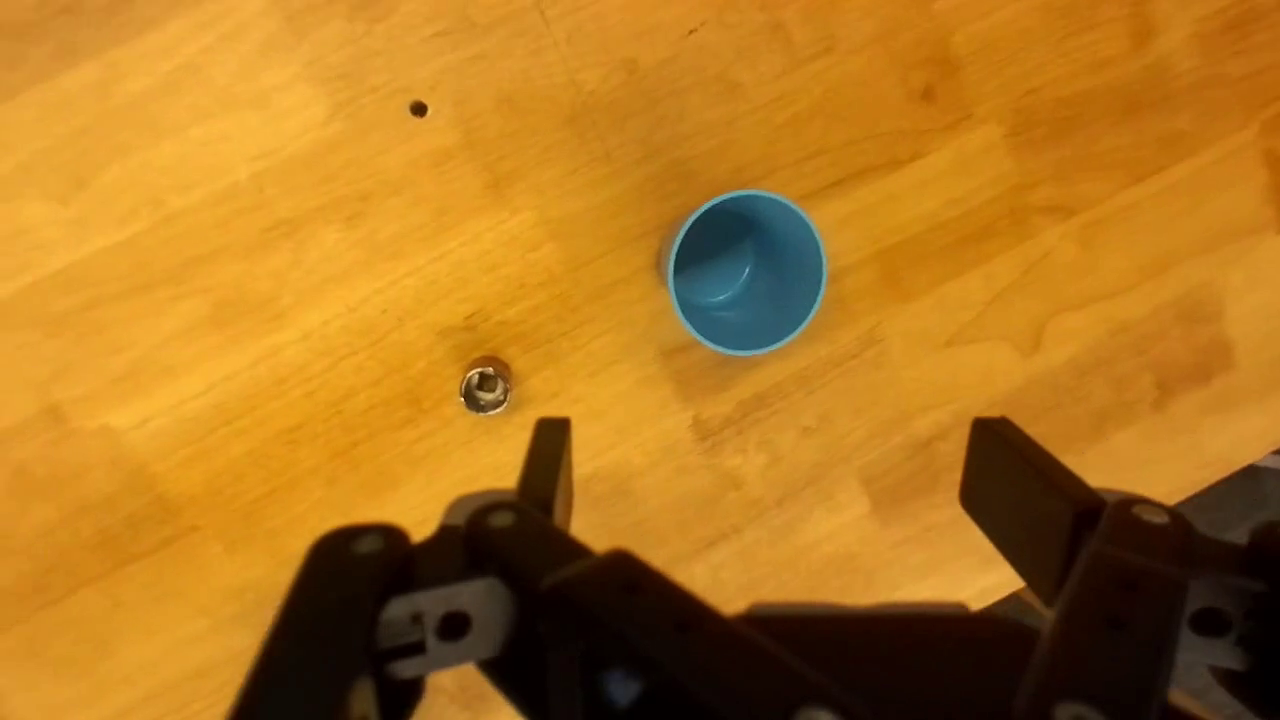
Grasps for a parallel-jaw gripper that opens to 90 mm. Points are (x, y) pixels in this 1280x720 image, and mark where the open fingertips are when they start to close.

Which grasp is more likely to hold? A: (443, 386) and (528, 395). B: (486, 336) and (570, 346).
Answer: A

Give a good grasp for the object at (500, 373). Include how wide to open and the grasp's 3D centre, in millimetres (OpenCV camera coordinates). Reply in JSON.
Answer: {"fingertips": [[444, 372], [529, 395]], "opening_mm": 48, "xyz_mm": [-85, 12, 406]}

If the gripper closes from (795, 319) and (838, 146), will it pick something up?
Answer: No

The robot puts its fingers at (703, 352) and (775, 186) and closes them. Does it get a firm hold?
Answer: Yes

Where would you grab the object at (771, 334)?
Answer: [[706, 355], [772, 181]]

